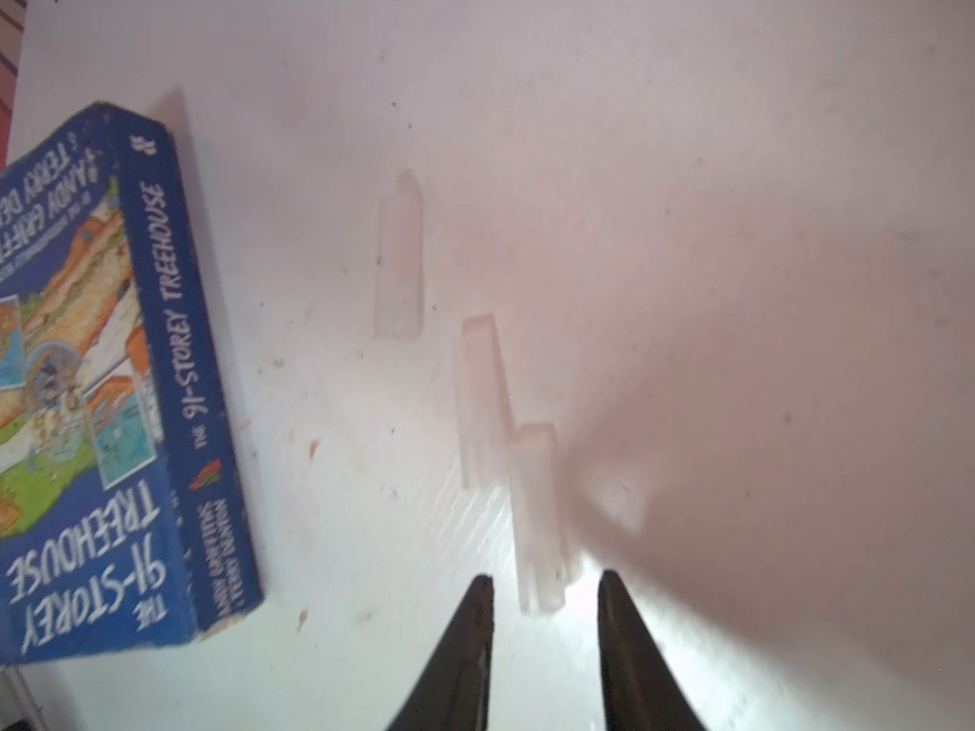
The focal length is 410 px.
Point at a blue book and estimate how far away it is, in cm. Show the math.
Pixel: (105, 451)
Edges: (58, 129), (122, 649)
Span in the image = sqrt((122 - 58)**2 + (649 - 129)**2) = 524 px
Actual span ~ 19.8 cm
Distance from the camera = focal length * actual span / span in the image = 410 * 19.8 / 524 = 15.5 cm
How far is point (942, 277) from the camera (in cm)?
8.1
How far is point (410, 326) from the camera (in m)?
0.13
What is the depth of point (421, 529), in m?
0.14
